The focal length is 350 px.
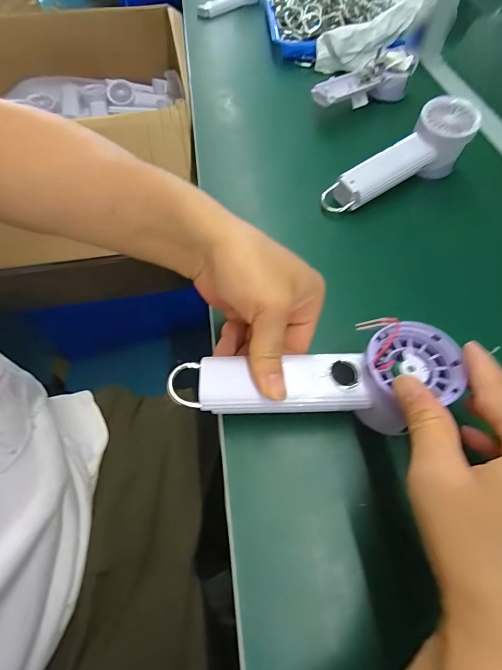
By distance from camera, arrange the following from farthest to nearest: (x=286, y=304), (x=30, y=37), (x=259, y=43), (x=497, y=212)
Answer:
(x=30, y=37) → (x=259, y=43) → (x=497, y=212) → (x=286, y=304)

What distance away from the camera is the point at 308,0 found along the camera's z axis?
636 mm

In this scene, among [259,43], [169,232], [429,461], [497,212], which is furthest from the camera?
[259,43]

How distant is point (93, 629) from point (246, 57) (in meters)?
0.88

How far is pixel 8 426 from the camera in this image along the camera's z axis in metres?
0.29

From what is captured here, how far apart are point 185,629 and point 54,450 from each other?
0.20 meters

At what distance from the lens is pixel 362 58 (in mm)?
572

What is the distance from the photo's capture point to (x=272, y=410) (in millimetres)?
245

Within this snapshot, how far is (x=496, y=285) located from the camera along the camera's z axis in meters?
0.55

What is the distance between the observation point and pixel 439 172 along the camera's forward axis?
0.42 m

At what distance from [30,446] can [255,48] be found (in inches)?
30.01

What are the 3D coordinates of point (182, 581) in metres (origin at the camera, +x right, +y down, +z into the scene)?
(-0.064, 0.233, 0.335)

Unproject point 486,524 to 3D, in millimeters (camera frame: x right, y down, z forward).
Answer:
(96, 77, 144)

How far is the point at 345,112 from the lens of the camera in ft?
1.74

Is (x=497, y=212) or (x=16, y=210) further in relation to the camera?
(x=497, y=212)

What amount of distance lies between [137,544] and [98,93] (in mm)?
979

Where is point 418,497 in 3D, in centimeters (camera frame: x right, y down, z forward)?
(7.7, 7.5, 16.3)

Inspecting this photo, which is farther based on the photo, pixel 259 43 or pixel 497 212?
pixel 259 43

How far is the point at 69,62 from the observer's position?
0.94 metres

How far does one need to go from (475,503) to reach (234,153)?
75.6cm

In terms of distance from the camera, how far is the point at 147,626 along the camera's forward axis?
0.32 meters

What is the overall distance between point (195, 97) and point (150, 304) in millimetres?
490

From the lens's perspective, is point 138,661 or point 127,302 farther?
point 127,302
